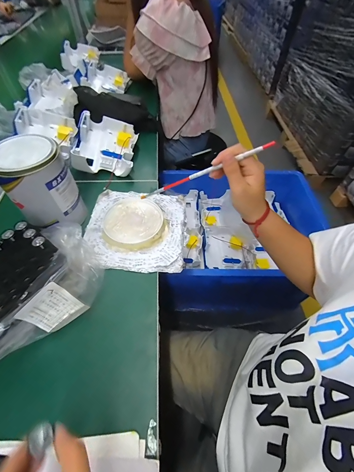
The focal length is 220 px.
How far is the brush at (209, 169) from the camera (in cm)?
35.2
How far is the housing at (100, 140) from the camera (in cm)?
56.9
